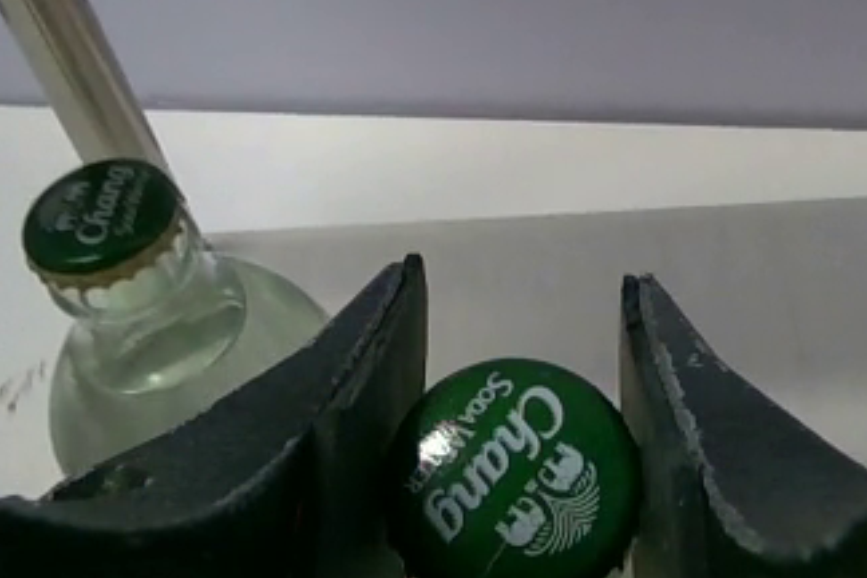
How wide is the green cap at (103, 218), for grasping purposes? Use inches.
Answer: 1.0 inches
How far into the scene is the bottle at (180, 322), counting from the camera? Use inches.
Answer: 8.1 inches
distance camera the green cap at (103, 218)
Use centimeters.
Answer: 18.4 centimeters
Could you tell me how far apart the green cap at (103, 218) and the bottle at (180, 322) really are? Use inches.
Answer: 1.2 inches
